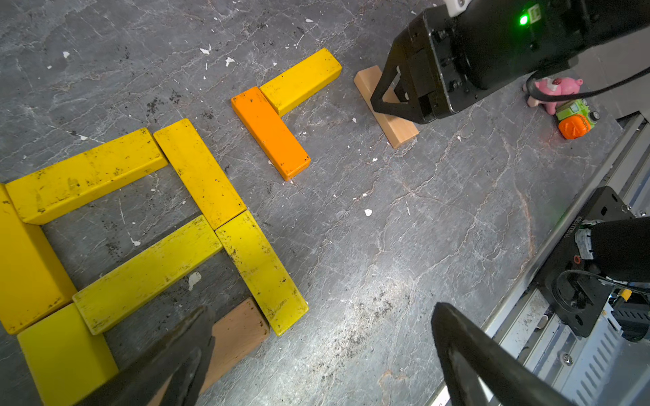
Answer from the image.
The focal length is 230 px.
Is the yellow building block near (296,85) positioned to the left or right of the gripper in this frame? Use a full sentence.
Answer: To grasp the yellow building block near (296,85), the jaws have to slide left.
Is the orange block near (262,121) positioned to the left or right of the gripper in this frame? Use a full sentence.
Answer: To grasp the orange block near (262,121), the jaws have to slide left.
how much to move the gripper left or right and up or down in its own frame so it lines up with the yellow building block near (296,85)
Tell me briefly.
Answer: Shift 2.7 centimetres to the left and 7.7 centimetres up.
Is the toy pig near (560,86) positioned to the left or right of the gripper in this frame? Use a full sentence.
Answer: To grasp the toy pig near (560,86), the jaws have to slide right.
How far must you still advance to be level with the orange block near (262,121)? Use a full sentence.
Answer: The forward offset of the orange block near (262,121) from the gripper's fingertips along the tool axis is 15.3 centimetres.
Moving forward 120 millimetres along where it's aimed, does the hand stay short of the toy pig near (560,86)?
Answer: yes
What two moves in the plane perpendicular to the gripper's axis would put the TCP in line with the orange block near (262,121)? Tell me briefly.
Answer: You'd move 5.6 centimetres to the left and 4.9 centimetres up.
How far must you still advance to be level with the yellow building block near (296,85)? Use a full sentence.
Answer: For the fingertips to be even with the yellow building block near (296,85), the arm must advance 18.7 centimetres.
